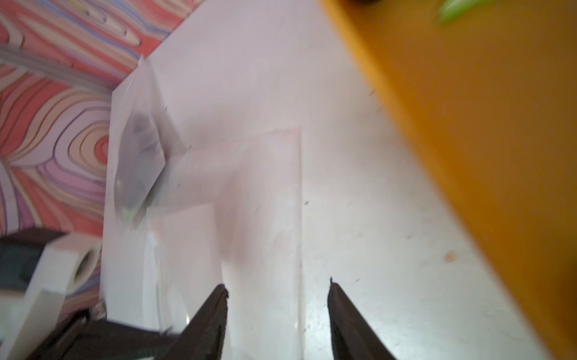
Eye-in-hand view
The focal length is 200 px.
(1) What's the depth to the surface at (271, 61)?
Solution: 10.1 inches.
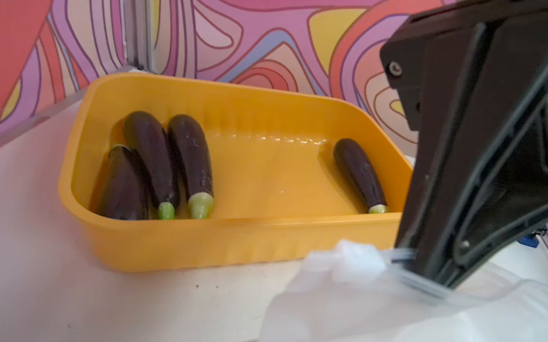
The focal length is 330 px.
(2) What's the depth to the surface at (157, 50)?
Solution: 26.1 inches.
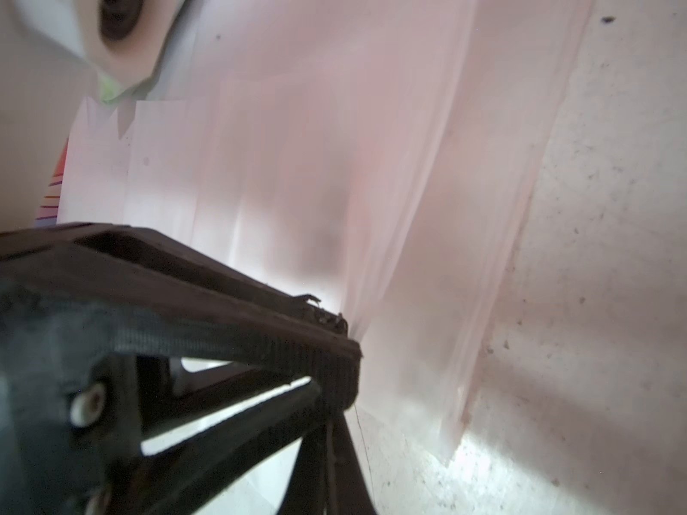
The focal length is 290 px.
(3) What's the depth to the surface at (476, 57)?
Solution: 5.0 inches.
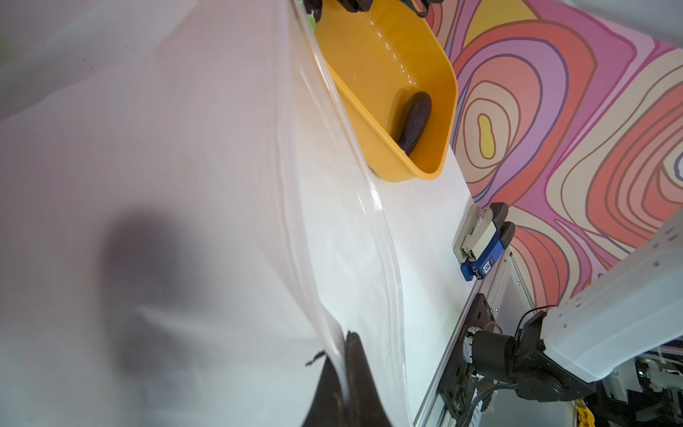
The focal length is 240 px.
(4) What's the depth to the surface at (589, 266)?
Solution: 19.7 inches.
